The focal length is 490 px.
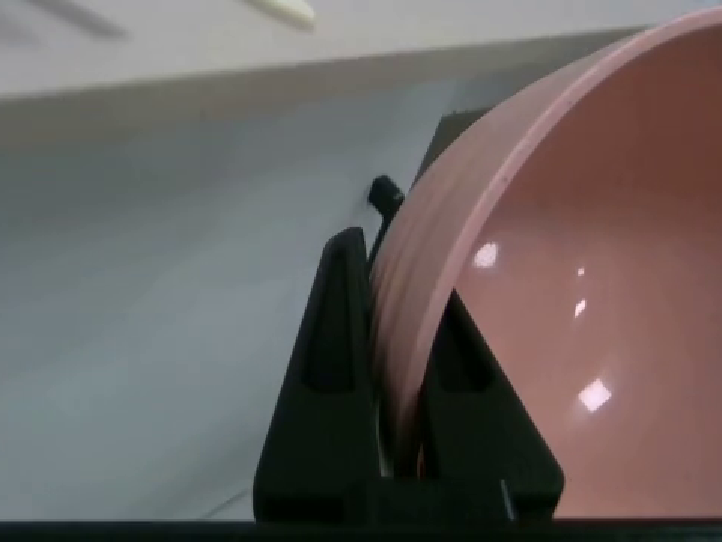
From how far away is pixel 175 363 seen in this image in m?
0.343

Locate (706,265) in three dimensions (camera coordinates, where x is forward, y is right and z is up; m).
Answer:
(0.153, 0.106, 0.002)

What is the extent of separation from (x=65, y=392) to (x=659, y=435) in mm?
303

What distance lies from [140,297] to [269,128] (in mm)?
119

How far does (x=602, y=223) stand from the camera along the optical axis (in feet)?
0.514

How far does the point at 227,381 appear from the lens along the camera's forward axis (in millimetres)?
415

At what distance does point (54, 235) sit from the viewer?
0.208m

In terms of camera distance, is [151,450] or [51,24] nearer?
[51,24]

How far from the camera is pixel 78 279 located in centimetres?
23.3

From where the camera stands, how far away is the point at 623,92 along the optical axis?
0.380 ft

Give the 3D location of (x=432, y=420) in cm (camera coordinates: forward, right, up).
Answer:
(7.3, 1.1, -2.2)

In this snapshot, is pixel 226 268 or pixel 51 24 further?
pixel 226 268

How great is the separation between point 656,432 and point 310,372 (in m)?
0.131

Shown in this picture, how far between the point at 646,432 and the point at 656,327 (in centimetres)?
3.4

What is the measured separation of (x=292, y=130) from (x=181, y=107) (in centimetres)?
7.5

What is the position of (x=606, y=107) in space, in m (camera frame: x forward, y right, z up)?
(0.121, 0.059, 0.040)

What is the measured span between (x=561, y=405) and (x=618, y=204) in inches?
2.64

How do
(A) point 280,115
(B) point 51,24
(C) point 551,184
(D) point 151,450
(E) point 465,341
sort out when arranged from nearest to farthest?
(E) point 465,341 → (C) point 551,184 → (B) point 51,24 → (A) point 280,115 → (D) point 151,450

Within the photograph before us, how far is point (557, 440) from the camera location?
160mm

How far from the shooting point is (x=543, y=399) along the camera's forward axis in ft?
0.535

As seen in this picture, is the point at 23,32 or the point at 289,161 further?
the point at 289,161

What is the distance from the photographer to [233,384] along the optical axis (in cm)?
42.8

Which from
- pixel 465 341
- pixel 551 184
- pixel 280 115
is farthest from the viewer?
pixel 280 115
